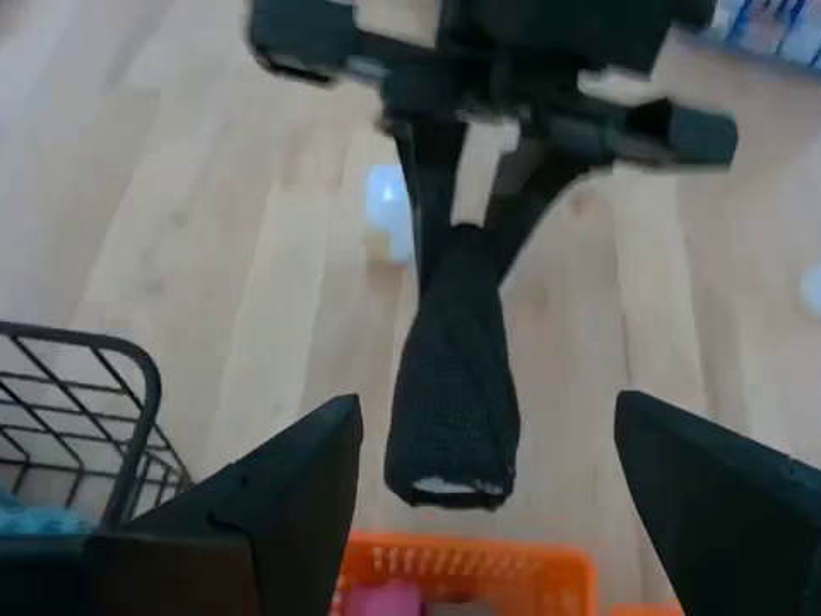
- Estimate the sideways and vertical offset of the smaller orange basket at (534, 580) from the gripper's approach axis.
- 3.3 cm to the right; 14.3 cm down
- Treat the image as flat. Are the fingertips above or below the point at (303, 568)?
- above
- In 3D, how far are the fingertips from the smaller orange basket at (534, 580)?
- approximately 17.6 cm
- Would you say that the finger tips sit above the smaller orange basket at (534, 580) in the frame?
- yes
